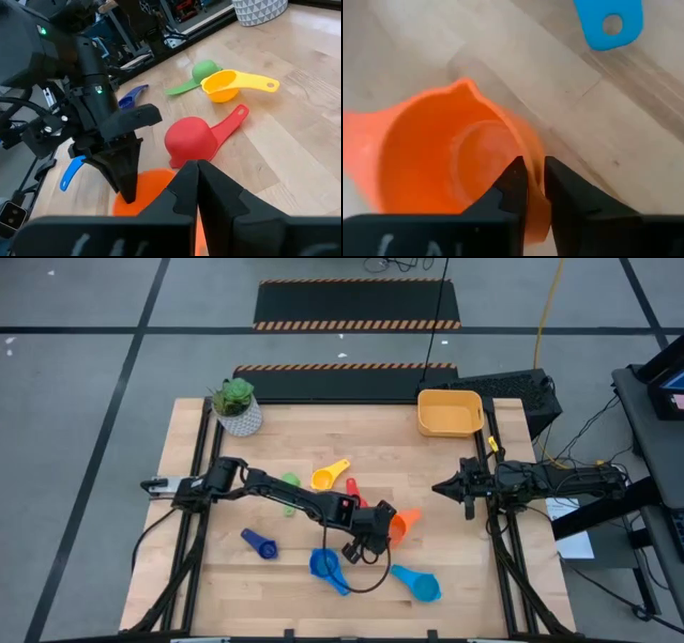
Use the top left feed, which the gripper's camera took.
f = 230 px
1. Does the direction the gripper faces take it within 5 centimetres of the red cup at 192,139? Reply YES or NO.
NO
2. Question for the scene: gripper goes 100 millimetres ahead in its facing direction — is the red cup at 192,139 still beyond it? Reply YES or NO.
YES
